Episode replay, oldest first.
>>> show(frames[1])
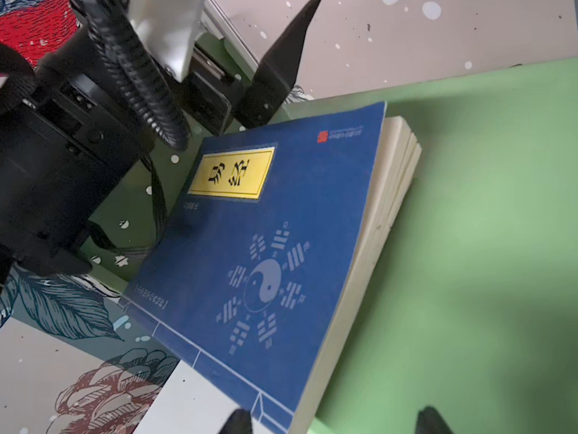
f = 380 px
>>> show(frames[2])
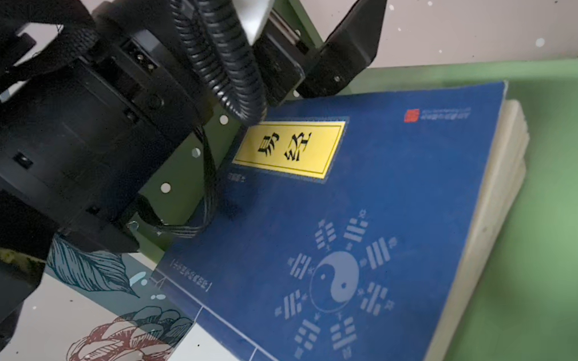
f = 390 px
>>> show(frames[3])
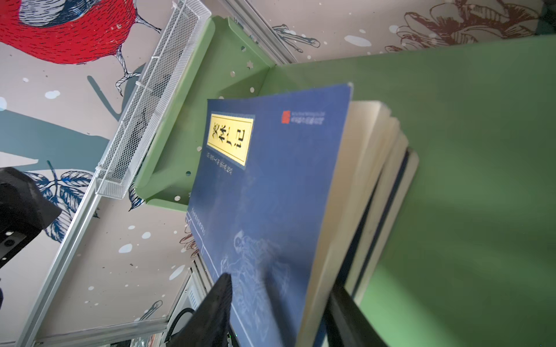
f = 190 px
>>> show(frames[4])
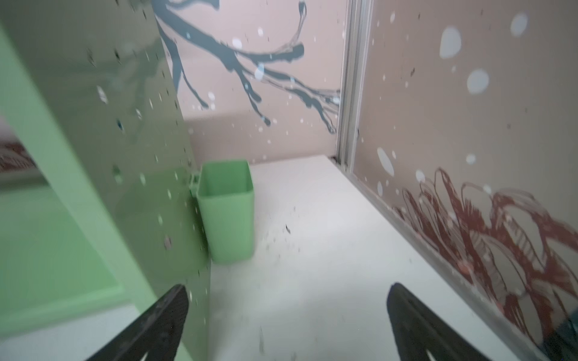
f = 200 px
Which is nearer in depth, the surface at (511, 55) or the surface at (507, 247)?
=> The surface at (511, 55)
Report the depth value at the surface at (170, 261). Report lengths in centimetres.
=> 14.1 centimetres
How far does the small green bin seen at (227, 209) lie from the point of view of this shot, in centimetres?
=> 21.5 centimetres
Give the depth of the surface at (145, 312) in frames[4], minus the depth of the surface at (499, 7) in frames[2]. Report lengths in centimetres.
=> -36.5 centimetres
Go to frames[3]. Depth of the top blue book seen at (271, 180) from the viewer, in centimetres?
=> 10.3 centimetres
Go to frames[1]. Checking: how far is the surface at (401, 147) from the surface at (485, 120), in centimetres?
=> 5.3 centimetres
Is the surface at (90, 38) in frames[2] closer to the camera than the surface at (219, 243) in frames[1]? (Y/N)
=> Y
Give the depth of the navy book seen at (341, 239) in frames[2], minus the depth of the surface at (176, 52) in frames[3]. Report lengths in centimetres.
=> -31.3 centimetres
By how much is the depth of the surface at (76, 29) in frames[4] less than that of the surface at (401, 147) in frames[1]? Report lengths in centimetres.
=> 8.1 centimetres
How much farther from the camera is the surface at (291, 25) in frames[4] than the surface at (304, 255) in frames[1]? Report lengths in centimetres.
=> 24.5 centimetres
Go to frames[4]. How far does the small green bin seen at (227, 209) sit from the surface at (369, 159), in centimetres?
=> 36.3 centimetres
